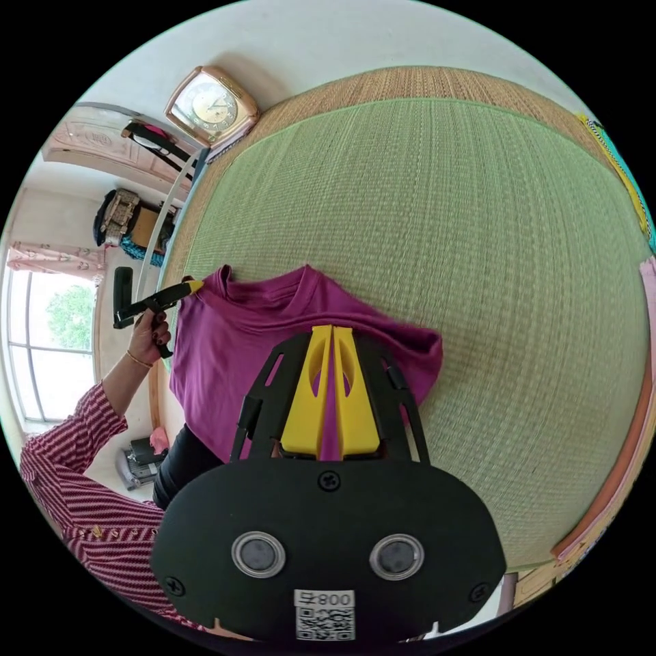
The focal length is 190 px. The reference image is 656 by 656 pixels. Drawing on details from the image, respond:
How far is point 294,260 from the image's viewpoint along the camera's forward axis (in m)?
0.278

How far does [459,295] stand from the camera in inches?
6.65

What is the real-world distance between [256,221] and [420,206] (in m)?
0.308

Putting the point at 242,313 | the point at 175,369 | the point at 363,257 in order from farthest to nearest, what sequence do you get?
the point at 175,369 → the point at 242,313 → the point at 363,257

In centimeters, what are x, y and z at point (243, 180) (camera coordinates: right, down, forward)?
(-23.5, -41.0, 39.2)

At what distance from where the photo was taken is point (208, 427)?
31.7 cm

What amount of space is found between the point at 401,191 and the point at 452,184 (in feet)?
0.228

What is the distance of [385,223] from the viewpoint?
0.694ft

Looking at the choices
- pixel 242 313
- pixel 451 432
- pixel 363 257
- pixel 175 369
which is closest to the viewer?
pixel 451 432

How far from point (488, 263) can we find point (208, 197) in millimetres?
817

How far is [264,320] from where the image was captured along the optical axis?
0.279m

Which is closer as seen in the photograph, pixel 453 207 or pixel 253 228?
pixel 453 207

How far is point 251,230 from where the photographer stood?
0.343 meters

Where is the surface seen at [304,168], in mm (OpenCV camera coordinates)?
(-49, -313, 286)

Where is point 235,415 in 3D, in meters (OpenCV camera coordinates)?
(-0.169, 0.147, 0.300)

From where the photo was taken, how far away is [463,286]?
0.167 metres

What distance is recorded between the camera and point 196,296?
0.408m

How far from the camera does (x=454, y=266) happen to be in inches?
6.78

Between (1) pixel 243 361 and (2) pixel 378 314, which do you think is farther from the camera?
(1) pixel 243 361

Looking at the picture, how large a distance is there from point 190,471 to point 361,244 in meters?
0.549

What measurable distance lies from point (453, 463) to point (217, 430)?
0.389 metres

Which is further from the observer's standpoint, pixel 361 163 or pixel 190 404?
pixel 190 404

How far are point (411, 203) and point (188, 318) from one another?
535 mm
